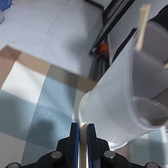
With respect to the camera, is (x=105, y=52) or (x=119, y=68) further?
(x=105, y=52)

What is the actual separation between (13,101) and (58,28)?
3.556 feet

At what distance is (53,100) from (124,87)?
0.133 metres

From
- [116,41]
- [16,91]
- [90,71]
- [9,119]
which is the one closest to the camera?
[9,119]

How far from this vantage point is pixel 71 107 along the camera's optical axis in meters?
0.234

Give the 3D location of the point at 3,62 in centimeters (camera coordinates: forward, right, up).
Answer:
(21.6, -14.4, 4.1)

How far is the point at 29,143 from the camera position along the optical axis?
16.6 cm

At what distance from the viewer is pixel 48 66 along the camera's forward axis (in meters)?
0.264

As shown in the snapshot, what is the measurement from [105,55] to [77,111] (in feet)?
2.989

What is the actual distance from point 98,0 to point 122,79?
2348 millimetres

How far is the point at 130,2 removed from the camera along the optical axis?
730 mm

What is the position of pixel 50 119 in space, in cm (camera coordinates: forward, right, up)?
(20.3, -5.1, -5.4)

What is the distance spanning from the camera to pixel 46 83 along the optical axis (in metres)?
0.238

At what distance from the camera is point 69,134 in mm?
203

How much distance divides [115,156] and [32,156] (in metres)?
0.131

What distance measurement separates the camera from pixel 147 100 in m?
0.157

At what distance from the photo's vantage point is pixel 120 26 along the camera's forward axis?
1.152 m

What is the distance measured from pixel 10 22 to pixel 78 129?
3.655 ft

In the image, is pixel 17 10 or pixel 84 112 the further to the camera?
pixel 17 10

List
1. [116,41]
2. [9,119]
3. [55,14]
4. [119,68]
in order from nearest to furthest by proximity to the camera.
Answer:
1. [119,68]
2. [9,119]
3. [116,41]
4. [55,14]

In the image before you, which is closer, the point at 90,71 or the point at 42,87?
the point at 42,87

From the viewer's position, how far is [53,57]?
2.948 ft

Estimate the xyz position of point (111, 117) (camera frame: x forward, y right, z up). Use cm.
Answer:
(15.4, 3.2, -3.8)
